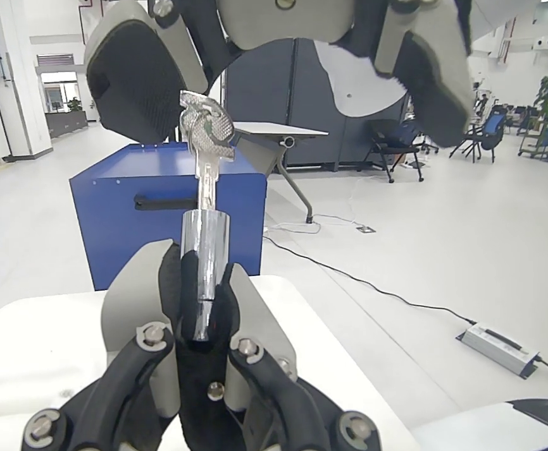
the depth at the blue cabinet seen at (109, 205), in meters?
0.59 metres
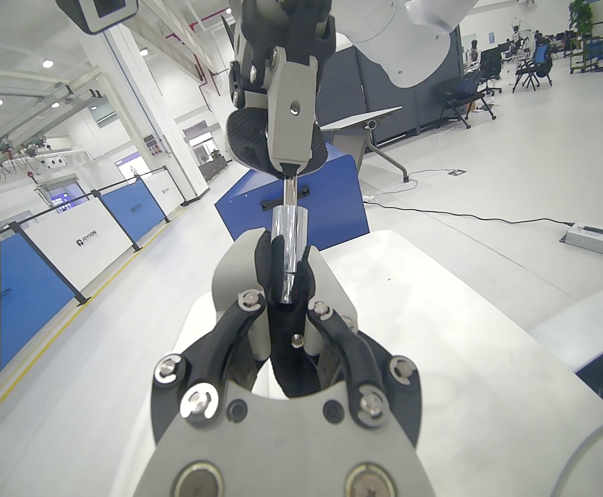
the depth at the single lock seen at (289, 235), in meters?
0.12 metres
